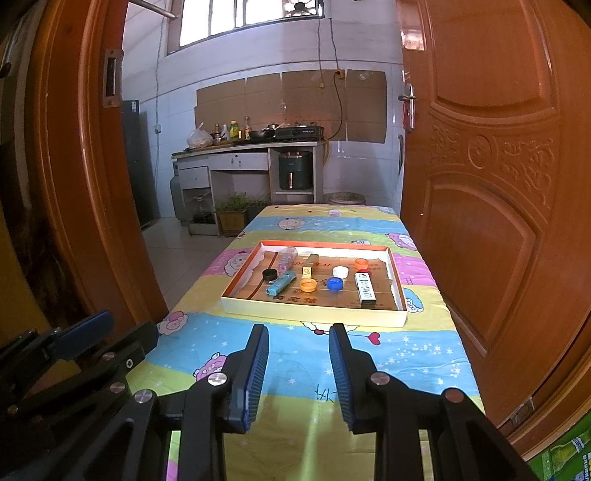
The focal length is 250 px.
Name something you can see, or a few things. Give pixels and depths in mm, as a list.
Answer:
- slim tan box (309, 265): 500 mm

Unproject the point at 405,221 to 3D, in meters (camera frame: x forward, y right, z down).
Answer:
(0.971, 0.457, -0.087)

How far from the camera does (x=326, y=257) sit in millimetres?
564

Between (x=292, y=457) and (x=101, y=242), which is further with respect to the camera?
(x=101, y=242)

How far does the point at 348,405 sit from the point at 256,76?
2.47 metres

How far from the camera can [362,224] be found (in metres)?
0.75

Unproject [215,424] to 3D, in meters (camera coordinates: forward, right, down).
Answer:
(0.051, -0.022, 0.049)

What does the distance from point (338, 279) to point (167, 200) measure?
279.9 centimetres

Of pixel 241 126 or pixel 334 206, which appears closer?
pixel 334 206

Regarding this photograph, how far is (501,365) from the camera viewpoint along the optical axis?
1.384ft

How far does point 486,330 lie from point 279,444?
0.63 meters

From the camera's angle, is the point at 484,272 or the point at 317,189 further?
the point at 317,189

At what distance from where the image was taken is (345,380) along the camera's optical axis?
76 millimetres

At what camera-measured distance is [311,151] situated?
1.77m

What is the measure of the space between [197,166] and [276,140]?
687 millimetres

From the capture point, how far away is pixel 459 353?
0.28 metres

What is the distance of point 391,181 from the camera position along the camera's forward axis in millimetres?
2050

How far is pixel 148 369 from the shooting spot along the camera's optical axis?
0.28m
